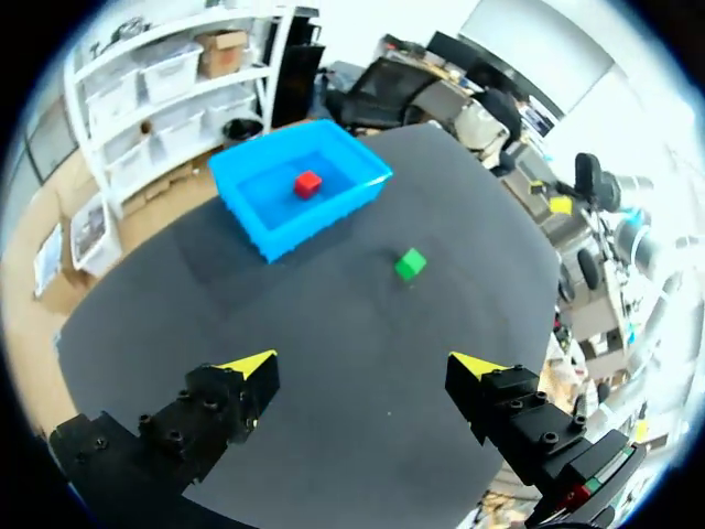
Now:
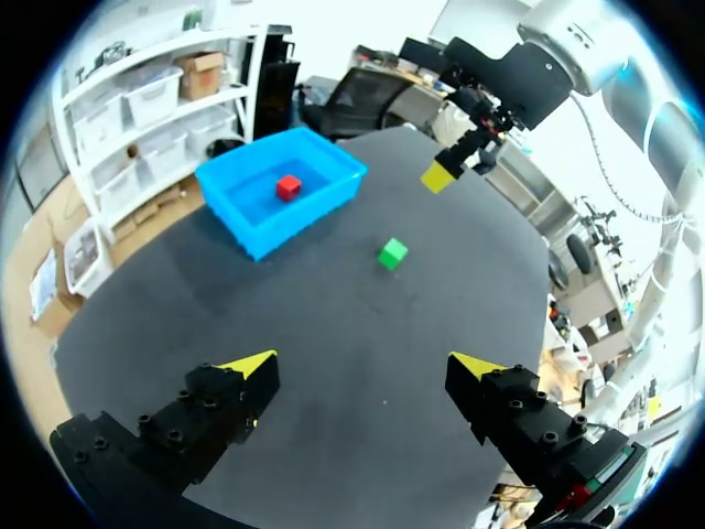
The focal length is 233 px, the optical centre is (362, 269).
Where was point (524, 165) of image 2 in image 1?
[543, 172]
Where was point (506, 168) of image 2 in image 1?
[524, 173]
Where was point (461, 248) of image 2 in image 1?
[477, 260]
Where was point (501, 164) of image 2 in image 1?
[520, 169]
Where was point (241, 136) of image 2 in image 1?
[260, 116]
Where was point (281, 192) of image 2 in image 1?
[300, 189]
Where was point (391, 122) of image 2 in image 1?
[414, 115]
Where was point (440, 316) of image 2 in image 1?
[450, 331]
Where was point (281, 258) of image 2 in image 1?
[296, 260]
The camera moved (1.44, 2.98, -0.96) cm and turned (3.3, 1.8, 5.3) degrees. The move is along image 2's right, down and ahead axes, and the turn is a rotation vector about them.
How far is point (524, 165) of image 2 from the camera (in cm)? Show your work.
Same point in image 1: (543, 172)
Lens distortion: too large to triangulate
Depth ≈ 208.4 cm
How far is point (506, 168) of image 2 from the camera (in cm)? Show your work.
Same point in image 1: (524, 173)
Lens distortion: too large to triangulate
Depth ≈ 212.7 cm
